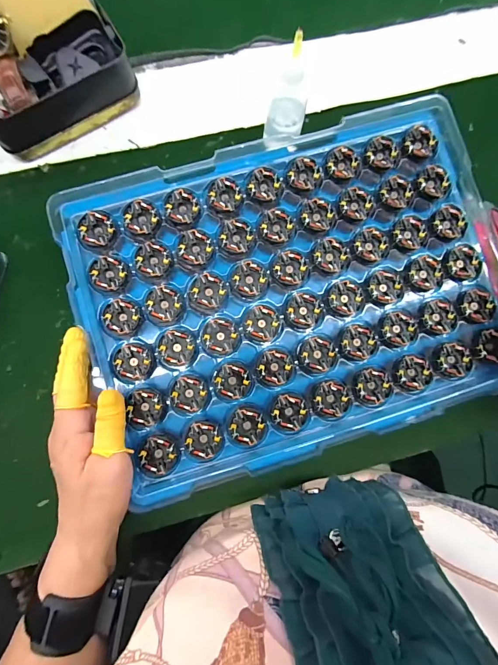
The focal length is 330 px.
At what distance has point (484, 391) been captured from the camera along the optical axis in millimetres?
294

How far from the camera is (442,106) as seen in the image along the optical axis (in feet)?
0.97

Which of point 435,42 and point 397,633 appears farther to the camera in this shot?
point 435,42

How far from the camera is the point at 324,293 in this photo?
293 mm

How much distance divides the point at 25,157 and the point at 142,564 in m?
0.37

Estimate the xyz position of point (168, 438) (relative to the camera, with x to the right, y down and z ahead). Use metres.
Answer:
(-0.067, 0.088, 0.275)

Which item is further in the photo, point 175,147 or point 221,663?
point 175,147

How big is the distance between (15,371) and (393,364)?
0.34 meters

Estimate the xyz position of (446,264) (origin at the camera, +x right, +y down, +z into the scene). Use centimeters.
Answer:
(17.9, -6.3, 30.0)

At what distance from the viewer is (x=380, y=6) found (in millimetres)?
346

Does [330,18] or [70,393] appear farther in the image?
[330,18]

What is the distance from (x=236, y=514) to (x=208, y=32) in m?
0.49

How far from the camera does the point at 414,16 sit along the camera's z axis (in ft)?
1.14

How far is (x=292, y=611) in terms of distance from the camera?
0.19 meters

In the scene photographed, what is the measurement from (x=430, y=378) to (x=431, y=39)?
360 mm

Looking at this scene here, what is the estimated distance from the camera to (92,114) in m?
0.31

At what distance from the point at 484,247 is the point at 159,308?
301 mm

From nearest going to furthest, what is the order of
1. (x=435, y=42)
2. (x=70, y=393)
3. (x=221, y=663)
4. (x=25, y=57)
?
(x=221, y=663)
(x=70, y=393)
(x=25, y=57)
(x=435, y=42)

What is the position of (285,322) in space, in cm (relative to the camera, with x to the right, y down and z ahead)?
(3.2, -0.9, 29.4)

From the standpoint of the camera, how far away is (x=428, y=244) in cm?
30.5

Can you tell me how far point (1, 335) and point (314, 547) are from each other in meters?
0.31

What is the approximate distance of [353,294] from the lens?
29.2 cm

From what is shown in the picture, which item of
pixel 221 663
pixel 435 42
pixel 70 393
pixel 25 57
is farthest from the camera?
pixel 435 42
